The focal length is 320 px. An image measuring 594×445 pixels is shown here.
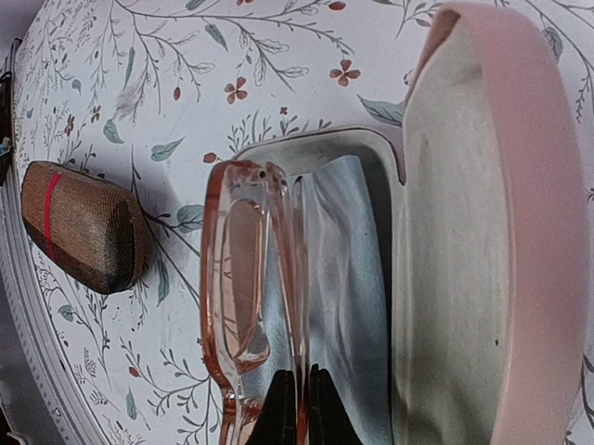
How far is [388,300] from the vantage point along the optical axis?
101 mm

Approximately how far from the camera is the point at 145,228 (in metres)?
0.167

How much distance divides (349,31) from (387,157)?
0.212 feet

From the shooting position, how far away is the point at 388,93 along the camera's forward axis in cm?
11.7

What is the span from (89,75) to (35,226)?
0.132 meters

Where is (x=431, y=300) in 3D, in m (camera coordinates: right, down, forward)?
(0.041, 0.025, 0.090)

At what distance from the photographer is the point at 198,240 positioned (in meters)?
0.151

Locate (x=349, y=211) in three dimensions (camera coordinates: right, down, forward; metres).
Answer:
(0.017, -0.003, 0.104)

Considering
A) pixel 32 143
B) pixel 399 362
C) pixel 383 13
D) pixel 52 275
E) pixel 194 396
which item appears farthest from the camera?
pixel 32 143

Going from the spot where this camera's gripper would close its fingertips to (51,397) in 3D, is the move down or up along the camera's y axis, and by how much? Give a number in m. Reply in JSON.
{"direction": "down", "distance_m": 0.141}

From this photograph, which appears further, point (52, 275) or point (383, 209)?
point (52, 275)

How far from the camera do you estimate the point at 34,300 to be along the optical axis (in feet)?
0.790

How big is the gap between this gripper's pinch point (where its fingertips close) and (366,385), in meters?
0.024

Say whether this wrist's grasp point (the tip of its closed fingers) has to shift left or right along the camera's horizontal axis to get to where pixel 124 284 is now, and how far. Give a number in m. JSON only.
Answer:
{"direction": "left", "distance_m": 0.092}

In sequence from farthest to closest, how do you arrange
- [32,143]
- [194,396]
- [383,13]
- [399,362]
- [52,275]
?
[32,143], [52,275], [194,396], [383,13], [399,362]

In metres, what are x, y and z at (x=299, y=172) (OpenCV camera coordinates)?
(0.000, -0.018, 0.116)

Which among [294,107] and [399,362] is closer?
[399,362]

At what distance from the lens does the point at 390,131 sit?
117 millimetres

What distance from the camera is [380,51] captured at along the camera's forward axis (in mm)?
118

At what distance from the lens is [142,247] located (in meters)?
0.150

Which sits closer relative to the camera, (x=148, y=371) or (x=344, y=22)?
(x=344, y=22)

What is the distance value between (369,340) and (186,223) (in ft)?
0.346

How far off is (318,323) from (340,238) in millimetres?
30

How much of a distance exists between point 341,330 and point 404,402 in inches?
1.40

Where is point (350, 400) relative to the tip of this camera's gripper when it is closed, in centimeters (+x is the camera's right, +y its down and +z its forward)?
(1.7, 1.3, 0.8)

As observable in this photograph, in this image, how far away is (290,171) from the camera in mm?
117
